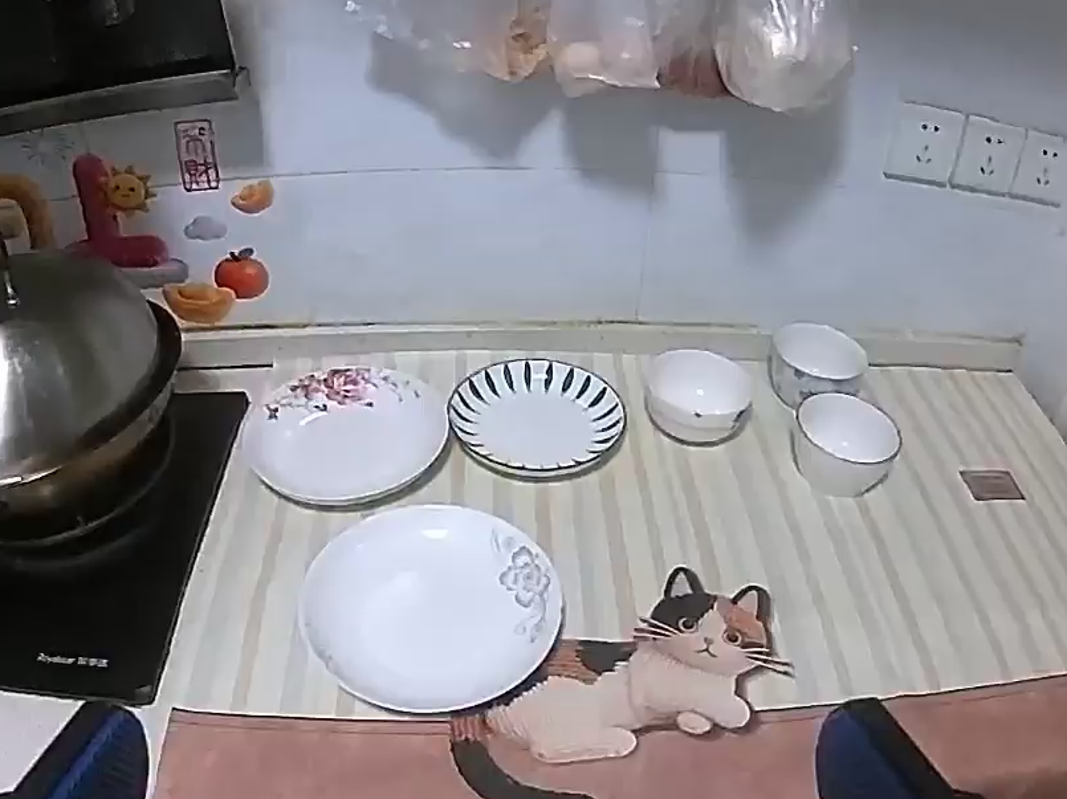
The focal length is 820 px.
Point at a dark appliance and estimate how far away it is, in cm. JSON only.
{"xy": [80, 622], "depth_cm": 64.3}
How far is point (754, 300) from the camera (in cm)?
89.3
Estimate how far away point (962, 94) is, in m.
0.699
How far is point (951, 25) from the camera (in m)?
0.648
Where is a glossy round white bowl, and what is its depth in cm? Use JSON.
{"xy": [846, 443], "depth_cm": 76.2}
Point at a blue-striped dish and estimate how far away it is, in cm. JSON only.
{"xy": [537, 419], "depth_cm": 85.1}
